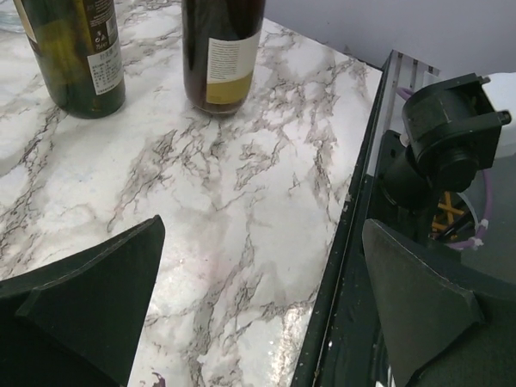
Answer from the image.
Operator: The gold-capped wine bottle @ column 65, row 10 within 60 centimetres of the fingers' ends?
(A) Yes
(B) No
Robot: A
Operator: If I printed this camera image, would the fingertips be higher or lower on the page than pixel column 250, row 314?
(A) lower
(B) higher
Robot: B
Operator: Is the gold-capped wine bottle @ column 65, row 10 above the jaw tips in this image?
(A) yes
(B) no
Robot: A
